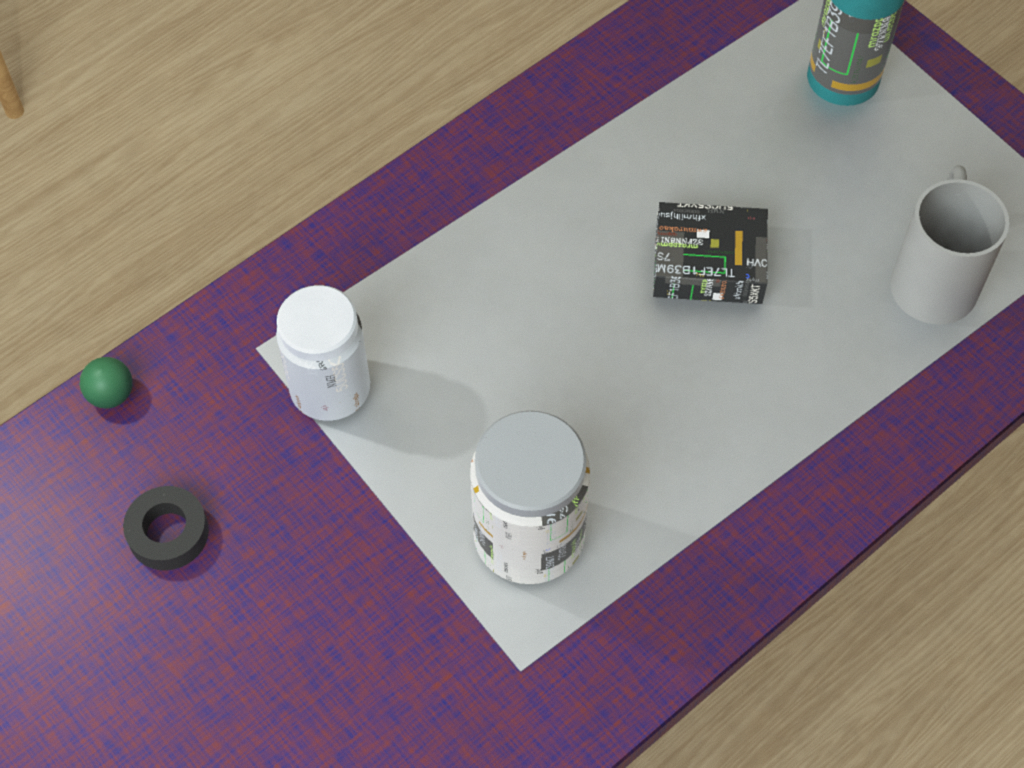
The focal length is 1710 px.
Q1. Looking at this photo, would you say the box at (711, 253) is nearer to the camera than the point at (930, 9)?
A1. Yes

Q2. Camera distance of the point at (191, 455)? Answer in a sentence.
A2. The point at (191, 455) sits 1.30 m from the camera.

Q3. Roughly how far is the jar at (323, 352) from the box at (711, 253) in the actual scene? Answer in a sentence.
A3. The segment joining the jar at (323, 352) and the box at (711, 253) has a length of 0.33 m.

